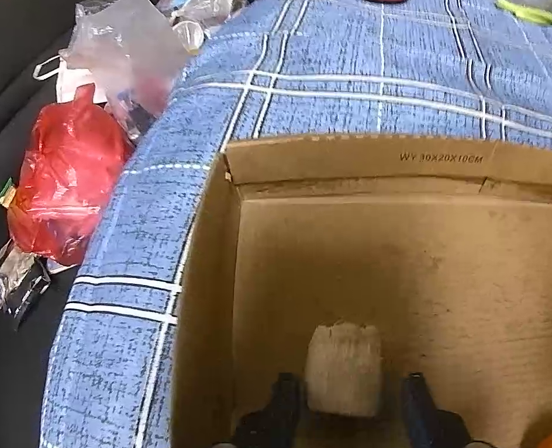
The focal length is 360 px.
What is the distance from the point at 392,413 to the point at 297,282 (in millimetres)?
69

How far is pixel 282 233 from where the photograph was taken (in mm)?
170

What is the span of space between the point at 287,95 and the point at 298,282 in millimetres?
128

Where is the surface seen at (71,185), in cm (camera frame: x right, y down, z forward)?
(-30.7, -6.9, 47.4)

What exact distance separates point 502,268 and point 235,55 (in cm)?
23.2

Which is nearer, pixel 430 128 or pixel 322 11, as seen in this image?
pixel 430 128

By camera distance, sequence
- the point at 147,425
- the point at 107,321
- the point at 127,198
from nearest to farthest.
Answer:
1. the point at 147,425
2. the point at 107,321
3. the point at 127,198

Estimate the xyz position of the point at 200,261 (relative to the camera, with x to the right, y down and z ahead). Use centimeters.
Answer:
(-2.9, 1.4, 13.4)

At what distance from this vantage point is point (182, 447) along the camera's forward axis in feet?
0.311

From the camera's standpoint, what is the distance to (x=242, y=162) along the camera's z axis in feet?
0.532

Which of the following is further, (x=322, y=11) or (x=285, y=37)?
(x=322, y=11)

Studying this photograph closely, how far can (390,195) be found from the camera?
173mm

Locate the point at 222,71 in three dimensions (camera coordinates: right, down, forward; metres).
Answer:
(-0.043, -0.111, 0.245)

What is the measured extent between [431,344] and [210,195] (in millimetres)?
110

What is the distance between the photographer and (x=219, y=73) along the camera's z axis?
243mm

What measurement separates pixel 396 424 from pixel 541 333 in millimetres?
82

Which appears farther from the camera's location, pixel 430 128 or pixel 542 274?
pixel 430 128

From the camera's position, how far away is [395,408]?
11.9 centimetres

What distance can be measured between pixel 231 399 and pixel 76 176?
0.472 metres

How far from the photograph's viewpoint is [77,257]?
53.9 centimetres

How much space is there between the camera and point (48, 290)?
1.851 feet

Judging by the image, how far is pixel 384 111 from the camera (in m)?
0.209

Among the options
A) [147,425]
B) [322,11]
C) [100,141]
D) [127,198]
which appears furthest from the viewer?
[100,141]
